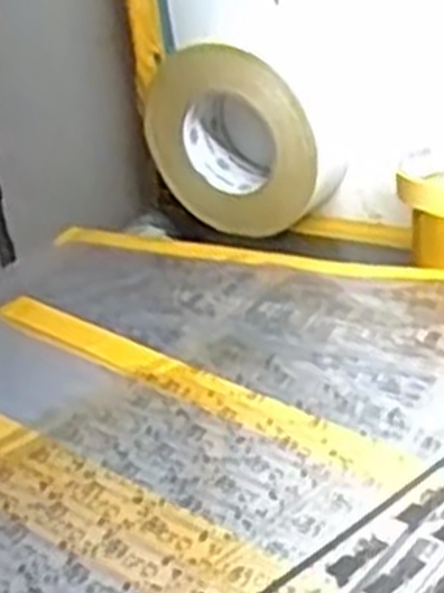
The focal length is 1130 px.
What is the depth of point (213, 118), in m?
0.80
